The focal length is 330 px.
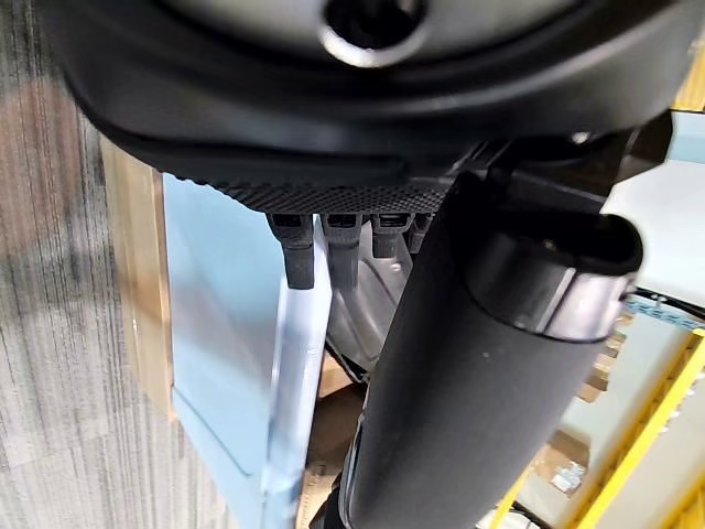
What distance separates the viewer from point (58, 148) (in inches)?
16.57

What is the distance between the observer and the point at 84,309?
0.51m

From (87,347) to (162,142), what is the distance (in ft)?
2.11

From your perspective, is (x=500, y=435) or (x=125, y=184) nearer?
(x=500, y=435)

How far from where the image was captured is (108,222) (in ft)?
1.61

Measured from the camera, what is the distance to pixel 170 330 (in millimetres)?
466

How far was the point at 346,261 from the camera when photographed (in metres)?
0.19

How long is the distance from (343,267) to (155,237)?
34.2 cm

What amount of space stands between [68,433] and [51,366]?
139mm

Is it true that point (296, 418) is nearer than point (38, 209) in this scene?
Yes

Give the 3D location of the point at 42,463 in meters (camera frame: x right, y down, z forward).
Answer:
(-0.538, 0.307, 0.539)

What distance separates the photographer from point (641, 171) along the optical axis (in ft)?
0.19

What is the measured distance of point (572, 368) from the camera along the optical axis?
5.8 centimetres

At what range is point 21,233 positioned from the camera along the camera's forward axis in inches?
16.70

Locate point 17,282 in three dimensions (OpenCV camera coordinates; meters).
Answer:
(-0.468, 0.007, 0.439)

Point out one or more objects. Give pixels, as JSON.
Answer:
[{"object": "box wall", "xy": [221, 332]}]

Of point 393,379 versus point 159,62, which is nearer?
point 159,62

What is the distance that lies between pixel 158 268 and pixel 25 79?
25.8 centimetres
